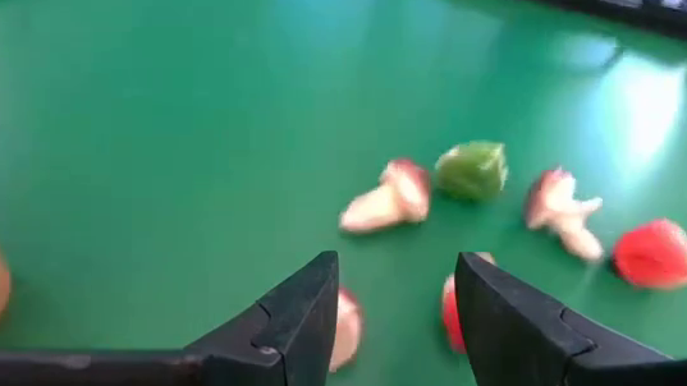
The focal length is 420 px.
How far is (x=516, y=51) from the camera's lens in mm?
272

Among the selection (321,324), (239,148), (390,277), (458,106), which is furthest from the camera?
(458,106)

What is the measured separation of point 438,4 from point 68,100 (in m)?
0.247

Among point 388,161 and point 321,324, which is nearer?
point 321,324

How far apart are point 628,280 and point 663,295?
0.045 feet

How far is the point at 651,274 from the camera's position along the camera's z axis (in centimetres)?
15.5

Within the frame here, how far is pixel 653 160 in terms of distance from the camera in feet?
0.693

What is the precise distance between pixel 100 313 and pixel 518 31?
0.985 ft

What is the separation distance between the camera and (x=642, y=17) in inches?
12.40

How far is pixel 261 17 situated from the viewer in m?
0.270

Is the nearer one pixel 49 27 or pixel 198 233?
pixel 198 233

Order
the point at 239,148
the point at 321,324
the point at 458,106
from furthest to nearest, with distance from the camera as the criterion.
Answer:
the point at 458,106 → the point at 239,148 → the point at 321,324

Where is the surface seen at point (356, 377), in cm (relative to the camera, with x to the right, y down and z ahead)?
(0.4, 5.8, 12.9)

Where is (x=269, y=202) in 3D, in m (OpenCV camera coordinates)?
(-0.030, 0.004, 0.172)

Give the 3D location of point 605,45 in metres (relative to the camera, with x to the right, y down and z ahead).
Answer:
(0.189, -0.107, 0.290)

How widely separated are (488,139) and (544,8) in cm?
18.3

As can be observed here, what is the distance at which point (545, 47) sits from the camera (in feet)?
0.914

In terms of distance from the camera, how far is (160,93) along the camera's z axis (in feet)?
0.693

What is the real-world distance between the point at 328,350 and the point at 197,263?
8.3 cm

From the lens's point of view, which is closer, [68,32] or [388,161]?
[388,161]

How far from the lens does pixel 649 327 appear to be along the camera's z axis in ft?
0.484

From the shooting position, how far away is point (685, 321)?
15.0cm

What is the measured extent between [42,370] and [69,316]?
4.77 inches
